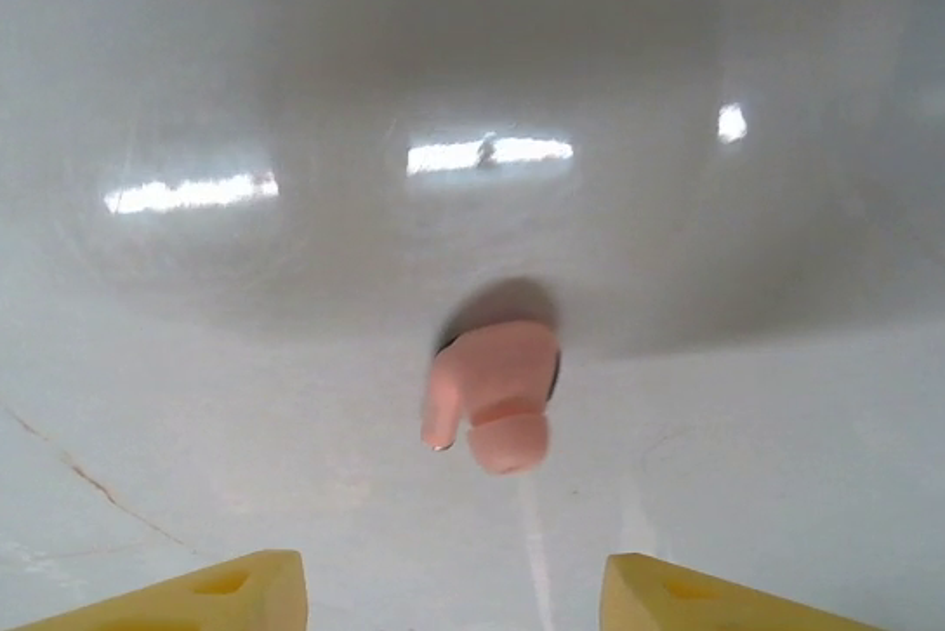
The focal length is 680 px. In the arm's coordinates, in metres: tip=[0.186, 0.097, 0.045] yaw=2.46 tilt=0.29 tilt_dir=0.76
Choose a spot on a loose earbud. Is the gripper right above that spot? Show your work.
Loose earbud: pixel (487, 397)
Spot straight below the gripper: (460, 435)
Error right in the picture ~ 0.004 m
Error up in the picture ~ 0.017 m
Picture right, in the arm's axes = (cos(yaw), sin(yaw)) = (cos(2.46), sin(2.46)) = (-0.777, 0.630)
Picture up, in the arm's axes = (-sin(yaw), cos(yaw)) = (-0.630, -0.777)
Move = error right * picture right + error up * picture up = 0.004 * (-0.777, 0.630) + 0.017 * (-0.630, -0.777) = (-0.014, -0.011) m
Target = tip + move = (0.186, 0.097) + (-0.014, -0.011) = (0.172, 0.086) m
Length of the move = sqrt((-0.014)**2 + (-0.011)**2) = 0.018 m
Lined up (within 0.02 m)? 0.018 < 0.02, so yes
